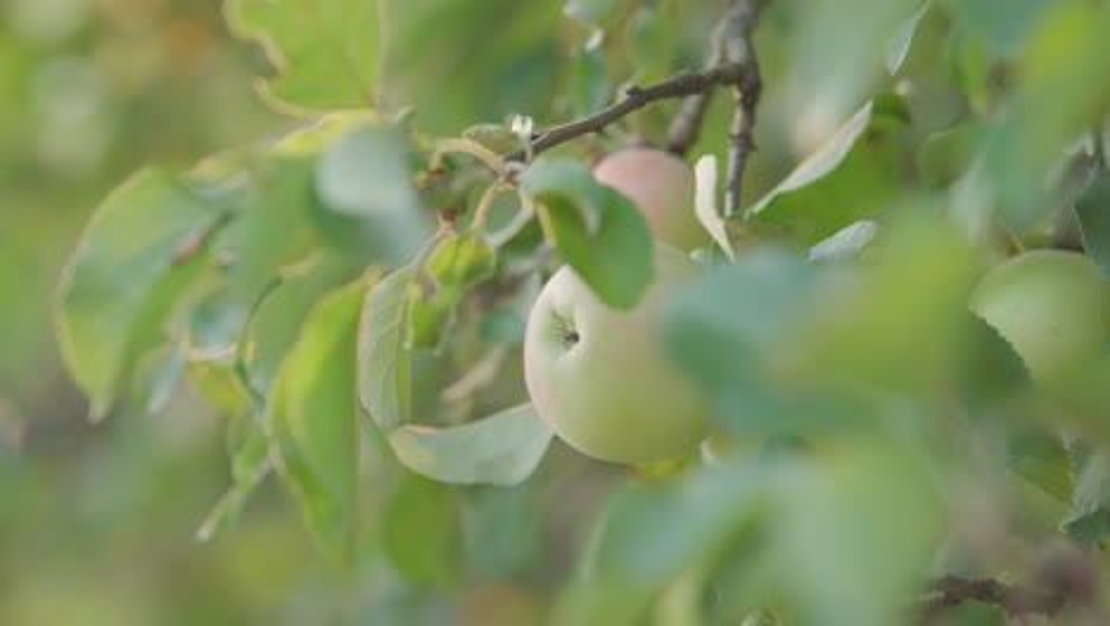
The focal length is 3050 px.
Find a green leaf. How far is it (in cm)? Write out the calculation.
Position in the image: (323, 420)
Endpoints: (323, 551), (328, 295)
Size in pixels = sqrt((328 - 323)^2 + (551 - 295)^2) = 256 px
Actual size ≈ 7.6 cm
Distance from the camera = focal length * actual size / size in pixels = 3050 * 7.6 / 256 = 90.5 cm
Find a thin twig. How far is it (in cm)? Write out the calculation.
Position in the image: (634, 105)
Endpoints: (506, 157), (741, 65)
Size in pixels = sqrt((741 - 506)^2 + (157 - 65)^2) = 252 px
Actual size ≈ 7.9 cm
Distance from the camera = focal length * actual size / size in pixels = 3050 * 7.9 / 252 = 95.6 cm
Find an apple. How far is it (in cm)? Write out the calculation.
Position in the image: (613, 368)
Endpoints: (565, 269), (653, 461)
Size in pixels = sqrt((653 - 565)^2 + (461 - 269)^2) = 211 px
Actual size ≈ 5.9 cm
Distance from the camera = focal length * actual size / size in pixels = 3050 * 5.9 / 211 = 85.3 cm
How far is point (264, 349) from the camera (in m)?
0.933
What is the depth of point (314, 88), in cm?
93.7
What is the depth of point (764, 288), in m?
0.660
